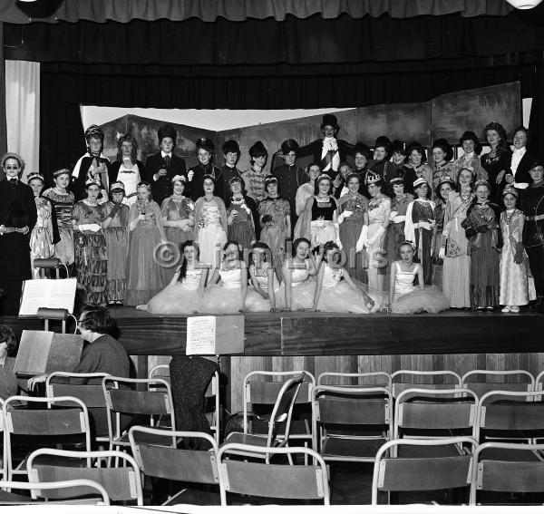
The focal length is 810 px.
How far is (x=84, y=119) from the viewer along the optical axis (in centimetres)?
909

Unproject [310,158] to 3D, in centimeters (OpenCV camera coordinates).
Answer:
(43, -111, 919)

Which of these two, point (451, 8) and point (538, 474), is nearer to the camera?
point (538, 474)

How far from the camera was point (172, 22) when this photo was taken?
764cm

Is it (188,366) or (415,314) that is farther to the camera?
(415,314)

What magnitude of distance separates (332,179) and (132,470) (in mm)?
6462

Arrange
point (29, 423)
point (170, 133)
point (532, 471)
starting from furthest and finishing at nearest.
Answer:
1. point (170, 133)
2. point (29, 423)
3. point (532, 471)

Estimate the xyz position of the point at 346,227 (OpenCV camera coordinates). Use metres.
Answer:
(0.74, -0.29, 8.06)

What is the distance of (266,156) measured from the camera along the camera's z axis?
349 inches

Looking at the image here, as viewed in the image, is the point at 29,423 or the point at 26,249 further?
the point at 26,249

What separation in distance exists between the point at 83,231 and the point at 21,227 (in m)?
0.67

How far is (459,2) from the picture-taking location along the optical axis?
693 centimetres

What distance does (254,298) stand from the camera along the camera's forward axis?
6.83 meters

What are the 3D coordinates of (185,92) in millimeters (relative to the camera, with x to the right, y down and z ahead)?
(-959, -1817, 9023)

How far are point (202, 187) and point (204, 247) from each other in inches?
29.6

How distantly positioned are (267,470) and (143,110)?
737 cm

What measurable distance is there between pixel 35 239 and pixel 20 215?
0.30 metres

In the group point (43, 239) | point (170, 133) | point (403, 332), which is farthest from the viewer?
point (170, 133)

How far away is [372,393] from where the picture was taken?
452 centimetres

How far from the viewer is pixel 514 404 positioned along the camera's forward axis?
3.52m

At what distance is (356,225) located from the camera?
8039 mm

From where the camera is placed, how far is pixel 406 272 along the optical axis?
278 inches

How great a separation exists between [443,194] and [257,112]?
2778 mm
